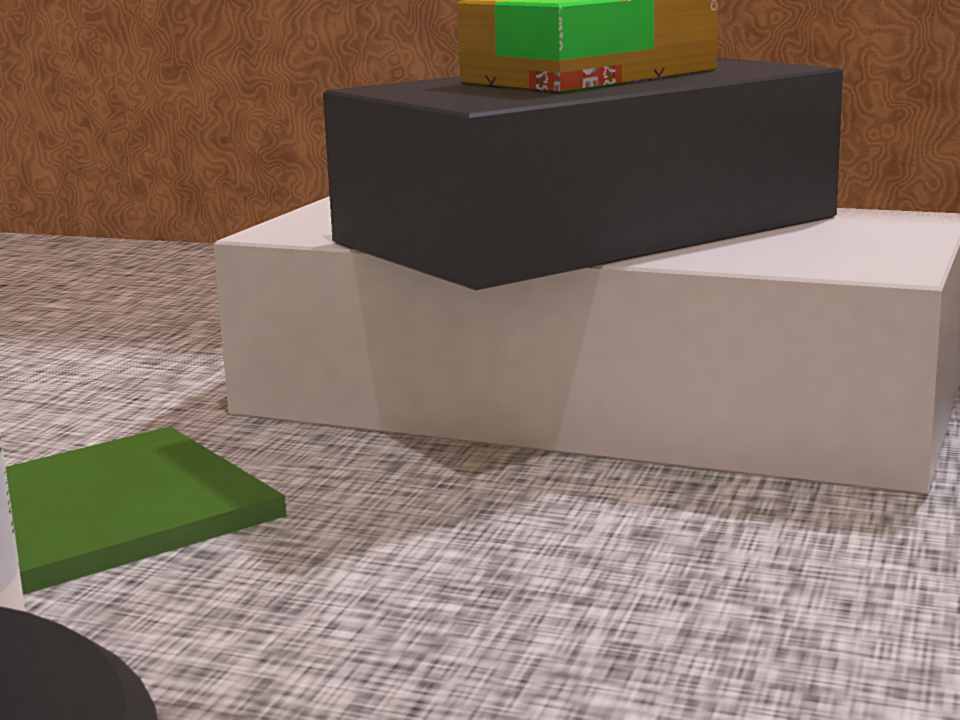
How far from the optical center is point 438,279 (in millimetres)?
378

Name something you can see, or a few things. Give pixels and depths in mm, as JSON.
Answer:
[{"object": "box", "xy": [578, 168], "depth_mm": 348}]

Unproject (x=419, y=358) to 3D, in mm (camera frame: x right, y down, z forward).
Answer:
(-16, 0, 387)

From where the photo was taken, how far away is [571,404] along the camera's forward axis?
0.37m

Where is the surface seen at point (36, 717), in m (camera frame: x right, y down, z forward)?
(-0.060, 0.049, 0.194)

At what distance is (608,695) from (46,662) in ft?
0.34

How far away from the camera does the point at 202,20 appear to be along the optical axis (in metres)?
0.61

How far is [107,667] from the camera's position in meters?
0.21

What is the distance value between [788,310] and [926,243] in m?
0.05

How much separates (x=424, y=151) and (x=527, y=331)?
0.06 metres

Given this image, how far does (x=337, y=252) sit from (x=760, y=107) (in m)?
0.12

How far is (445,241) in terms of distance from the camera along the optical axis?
1.131 feet

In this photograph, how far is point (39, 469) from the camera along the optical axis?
36.5 centimetres

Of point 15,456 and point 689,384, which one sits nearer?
point 689,384

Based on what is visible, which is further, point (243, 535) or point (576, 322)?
point (576, 322)

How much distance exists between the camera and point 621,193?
1.172 feet

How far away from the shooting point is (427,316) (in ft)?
1.25

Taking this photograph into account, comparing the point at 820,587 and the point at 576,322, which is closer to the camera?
the point at 820,587
